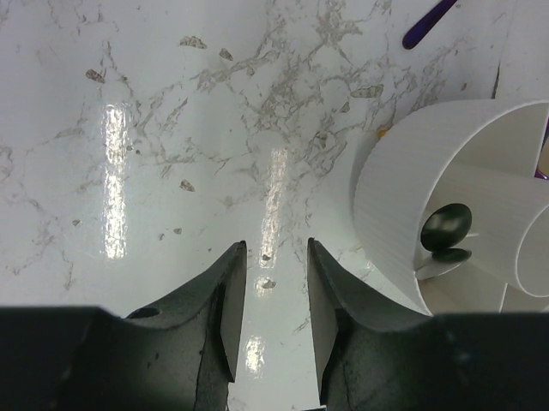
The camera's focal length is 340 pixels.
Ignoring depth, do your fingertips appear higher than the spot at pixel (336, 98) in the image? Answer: No.
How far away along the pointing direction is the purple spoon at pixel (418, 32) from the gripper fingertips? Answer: 6.7 in more.
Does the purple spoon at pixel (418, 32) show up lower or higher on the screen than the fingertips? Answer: In the frame, the purple spoon at pixel (418, 32) appears higher than the fingertips.
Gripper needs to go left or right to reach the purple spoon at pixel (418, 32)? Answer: That's right.
